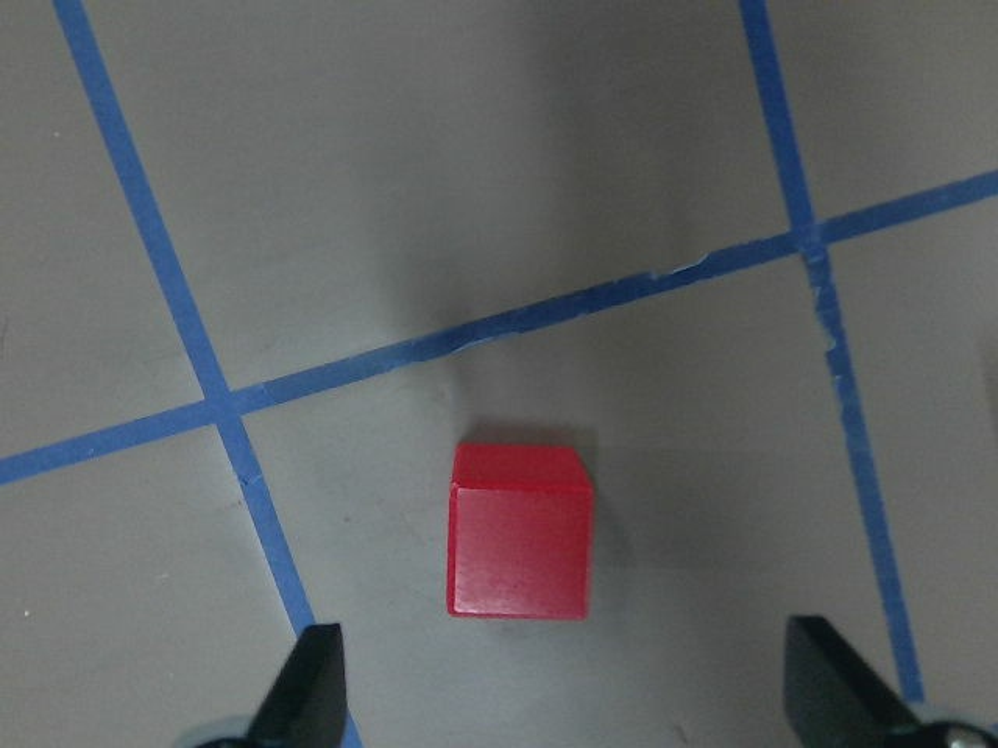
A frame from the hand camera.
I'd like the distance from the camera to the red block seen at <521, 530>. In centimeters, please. 23.6
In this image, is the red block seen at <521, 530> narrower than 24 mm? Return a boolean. false
